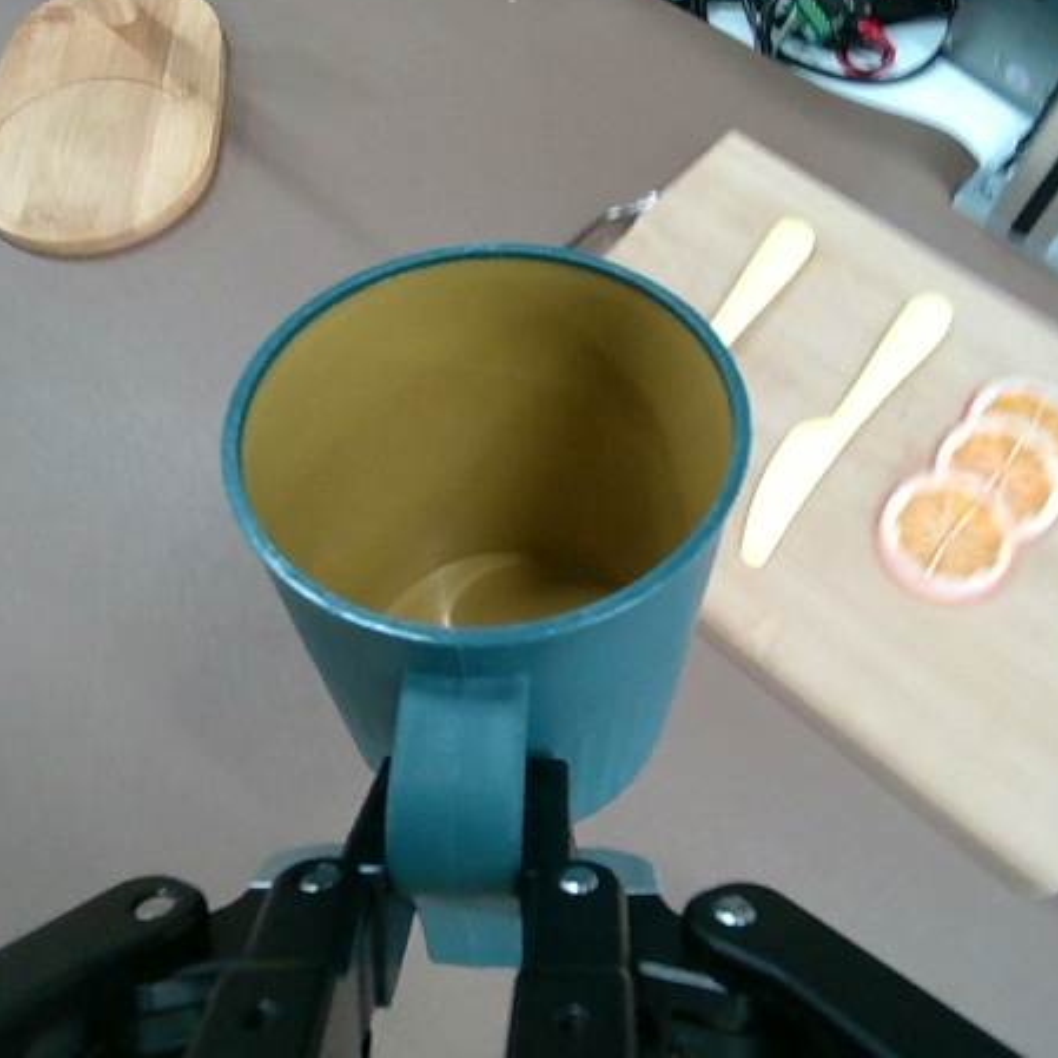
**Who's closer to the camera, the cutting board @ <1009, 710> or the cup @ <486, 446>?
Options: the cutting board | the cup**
the cup

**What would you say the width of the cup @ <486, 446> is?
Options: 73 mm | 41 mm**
73 mm

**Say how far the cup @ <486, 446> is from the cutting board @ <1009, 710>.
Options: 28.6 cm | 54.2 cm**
28.6 cm

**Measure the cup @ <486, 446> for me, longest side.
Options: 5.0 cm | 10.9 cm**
10.9 cm

